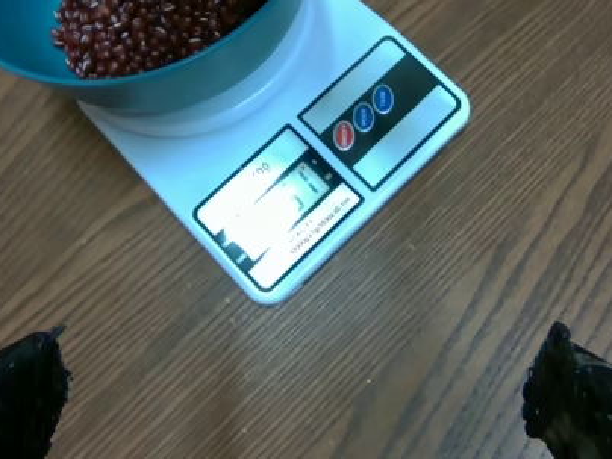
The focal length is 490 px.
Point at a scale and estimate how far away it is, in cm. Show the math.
Location: (271, 164)
Opposite edges: (173, 211), (380, 18)
Apparent size = √((380 − 173)² + (211 − 18)²) = 283 px
Physical size ≈ 15.0 cm
Distance from the camera = focal length × physical size / apparent size = 490 × 15.0 / 283 = 26.0 cm
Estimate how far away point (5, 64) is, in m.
0.182
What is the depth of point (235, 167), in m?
0.250
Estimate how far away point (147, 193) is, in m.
0.273
